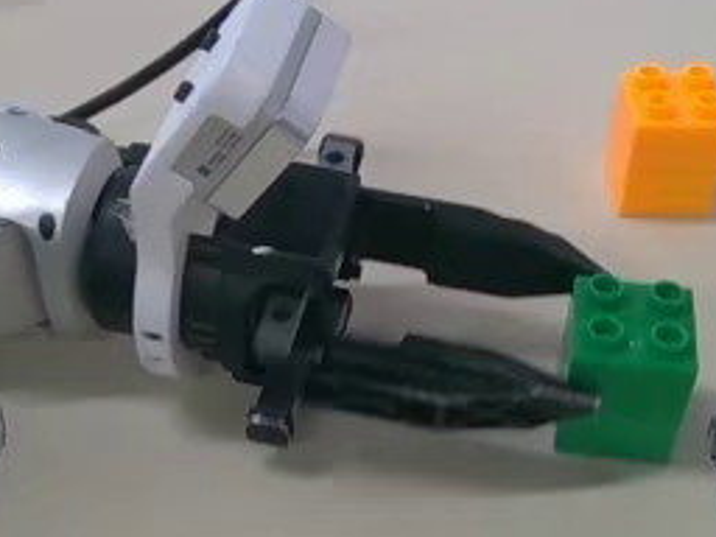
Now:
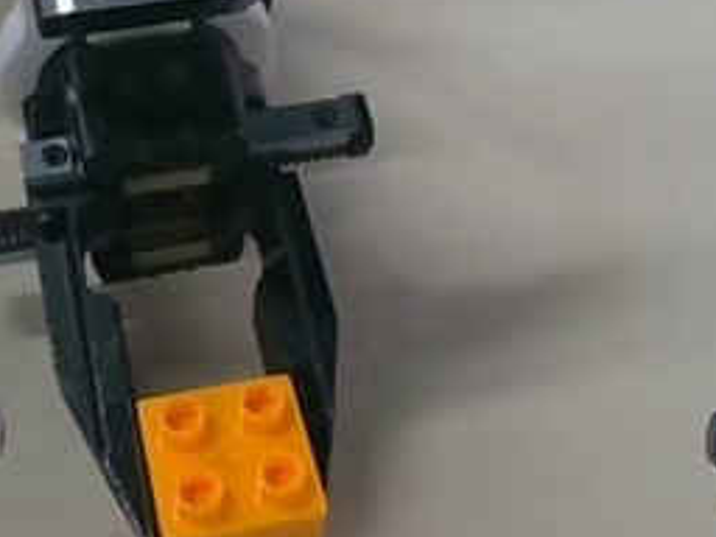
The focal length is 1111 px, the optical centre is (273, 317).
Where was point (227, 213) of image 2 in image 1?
moved
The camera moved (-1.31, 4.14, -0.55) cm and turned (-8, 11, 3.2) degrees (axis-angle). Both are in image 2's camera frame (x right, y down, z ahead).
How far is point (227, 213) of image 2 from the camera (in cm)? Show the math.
In image 1: it moved, so can't triangulate
Depth ≈ 23.7 cm
